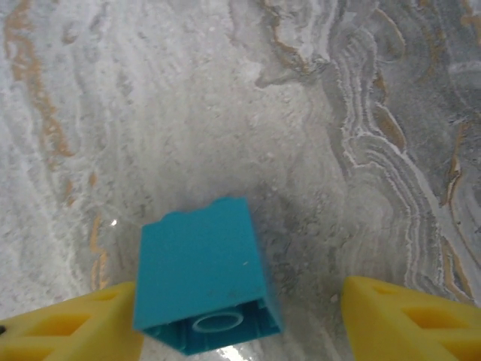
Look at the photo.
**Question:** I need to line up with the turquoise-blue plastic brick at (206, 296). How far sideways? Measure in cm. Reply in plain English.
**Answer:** Something like 0.9 centimetres to the left.

